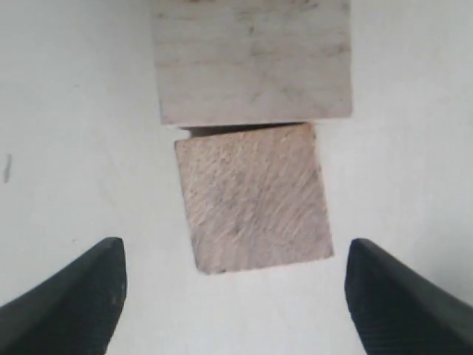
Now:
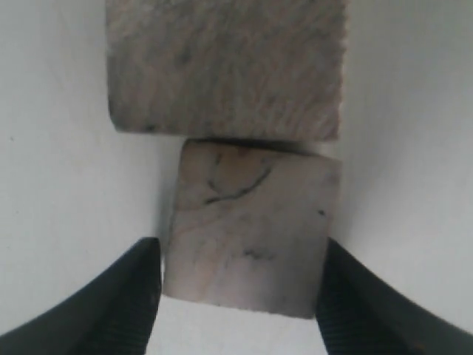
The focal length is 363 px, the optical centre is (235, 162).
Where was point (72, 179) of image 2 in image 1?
hidden
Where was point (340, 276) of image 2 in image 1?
on the gripper
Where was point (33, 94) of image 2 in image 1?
[87, 205]
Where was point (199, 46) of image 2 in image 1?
[242, 221]
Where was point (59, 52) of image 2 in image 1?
[106, 173]
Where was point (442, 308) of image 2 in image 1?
hidden
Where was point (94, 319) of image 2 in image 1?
on the gripper
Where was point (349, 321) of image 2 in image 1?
on the gripper
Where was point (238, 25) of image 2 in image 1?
[263, 209]
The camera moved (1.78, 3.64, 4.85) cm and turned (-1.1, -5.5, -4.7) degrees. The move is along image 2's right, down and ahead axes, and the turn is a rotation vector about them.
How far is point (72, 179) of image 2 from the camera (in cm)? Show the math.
Match in image 1: hidden, so can't triangulate
Depth ~ 13.3 cm
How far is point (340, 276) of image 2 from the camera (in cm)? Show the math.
Match in image 1: it moves with the camera, so can't triangulate
Depth ~ 9.4 cm
